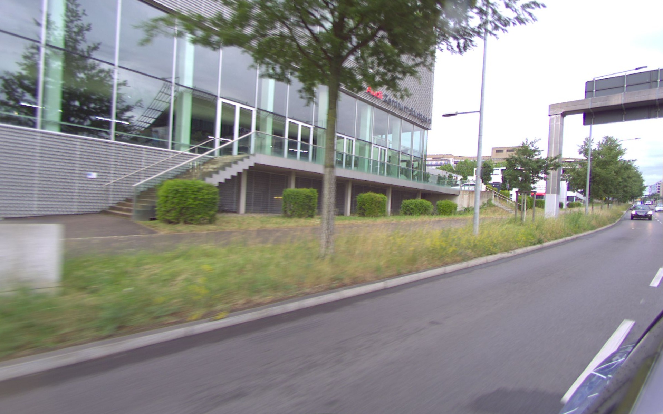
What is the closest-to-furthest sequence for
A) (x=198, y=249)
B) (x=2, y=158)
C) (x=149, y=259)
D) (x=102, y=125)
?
(x=149, y=259) < (x=198, y=249) < (x=2, y=158) < (x=102, y=125)

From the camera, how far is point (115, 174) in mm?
15073

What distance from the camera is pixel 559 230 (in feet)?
50.8

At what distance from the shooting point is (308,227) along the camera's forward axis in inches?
357

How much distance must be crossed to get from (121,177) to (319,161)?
382 inches

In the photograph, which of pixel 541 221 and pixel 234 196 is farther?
pixel 234 196

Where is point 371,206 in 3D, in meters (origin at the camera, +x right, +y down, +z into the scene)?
(2.62, 0.18, 20.43)

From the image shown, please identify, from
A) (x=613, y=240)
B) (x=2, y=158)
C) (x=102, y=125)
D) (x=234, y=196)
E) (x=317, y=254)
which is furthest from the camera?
(x=102, y=125)

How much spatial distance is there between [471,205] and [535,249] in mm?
23873

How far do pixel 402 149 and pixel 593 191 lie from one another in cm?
1823

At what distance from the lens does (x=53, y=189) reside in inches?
531

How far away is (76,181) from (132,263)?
1068 cm

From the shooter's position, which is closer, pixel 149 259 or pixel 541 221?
pixel 149 259

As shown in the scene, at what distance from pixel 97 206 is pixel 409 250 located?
1356 cm

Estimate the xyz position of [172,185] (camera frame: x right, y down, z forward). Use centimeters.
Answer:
(-516, -58, 1146)

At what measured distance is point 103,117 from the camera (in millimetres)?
24860

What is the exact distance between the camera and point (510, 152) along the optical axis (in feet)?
53.6

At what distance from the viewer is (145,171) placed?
52.4 ft

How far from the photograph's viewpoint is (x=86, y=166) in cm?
1422

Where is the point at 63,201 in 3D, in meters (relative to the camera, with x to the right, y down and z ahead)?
(-10.57, -0.04, 13.74)

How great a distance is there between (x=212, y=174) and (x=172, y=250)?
8098 millimetres

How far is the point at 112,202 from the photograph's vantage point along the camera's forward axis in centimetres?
1503

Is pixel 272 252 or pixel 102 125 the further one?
pixel 102 125
